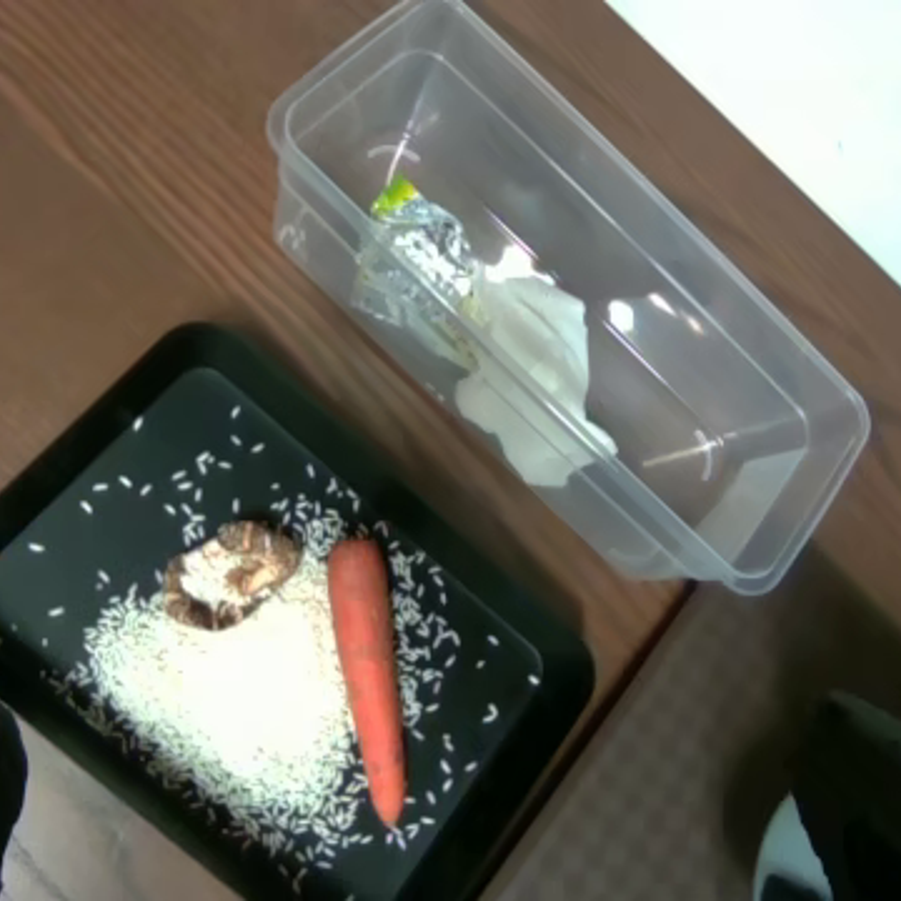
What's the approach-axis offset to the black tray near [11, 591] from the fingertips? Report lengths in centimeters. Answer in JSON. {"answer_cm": 23.4}
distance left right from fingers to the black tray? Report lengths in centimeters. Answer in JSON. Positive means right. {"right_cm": -18.2}
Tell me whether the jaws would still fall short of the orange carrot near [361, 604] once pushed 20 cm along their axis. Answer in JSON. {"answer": true}
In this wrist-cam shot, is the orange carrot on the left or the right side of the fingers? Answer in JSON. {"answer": "left"}
